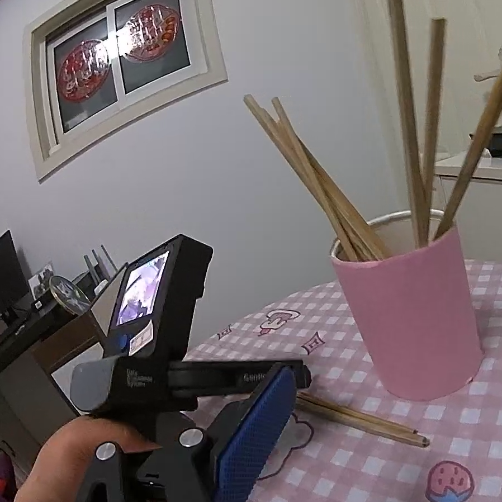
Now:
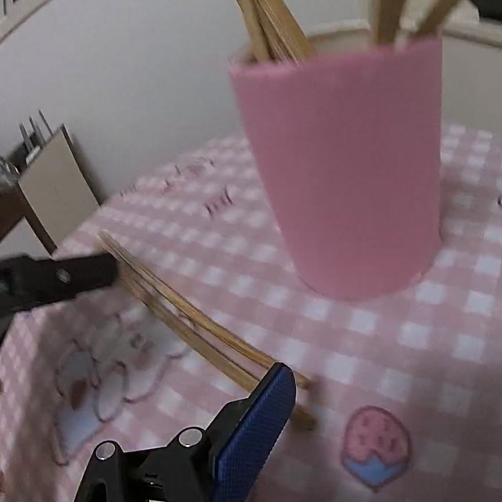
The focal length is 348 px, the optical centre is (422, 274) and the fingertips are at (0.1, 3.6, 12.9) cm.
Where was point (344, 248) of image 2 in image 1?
[417, 365]
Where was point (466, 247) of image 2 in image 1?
[501, 355]
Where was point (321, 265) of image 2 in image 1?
[402, 381]
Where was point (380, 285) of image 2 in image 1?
[444, 389]
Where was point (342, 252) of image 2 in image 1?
[417, 368]
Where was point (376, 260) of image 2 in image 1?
[439, 371]
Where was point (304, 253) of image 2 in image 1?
[389, 375]
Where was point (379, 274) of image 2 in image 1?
[442, 382]
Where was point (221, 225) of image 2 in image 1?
[319, 359]
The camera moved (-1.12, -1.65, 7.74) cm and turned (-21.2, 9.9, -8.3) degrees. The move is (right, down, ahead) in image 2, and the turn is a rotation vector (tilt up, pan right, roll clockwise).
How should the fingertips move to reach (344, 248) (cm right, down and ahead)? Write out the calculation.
Match in image 1: (417, 365)
Lens distortion: too large to triangulate
Estimated depth ≈ 13.6 cm
Right of the camera = (x - centre x) * depth / focal length = (344 - 422) * 13.6 / 348 = -3.0 cm
Down from the camera = (y - centre y) * depth / focal length = (248 - 274) * 13.6 / 348 = -1.0 cm
Offset = (right, down, depth) - fingertips = (-3.0, -1.0, 13.6) - (0.1, 3.6, 12.9) = (-3.1, -4.6, 0.7) cm
Between the fingers? no
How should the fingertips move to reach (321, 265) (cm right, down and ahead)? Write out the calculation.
Match in image 1: (402, 381)
Lens distortion: too large to triangulate
Estimated depth ≈ 14.5 cm
Right of the camera ≈ -4.4 cm
Down from the camera ≈ -0.4 cm
Offset = (right, down, depth) - fingertips = (-4.4, -0.4, 14.5) - (0.1, 3.6, 12.9) = (-4.5, -4.0, 1.6) cm
Between the fingers? no
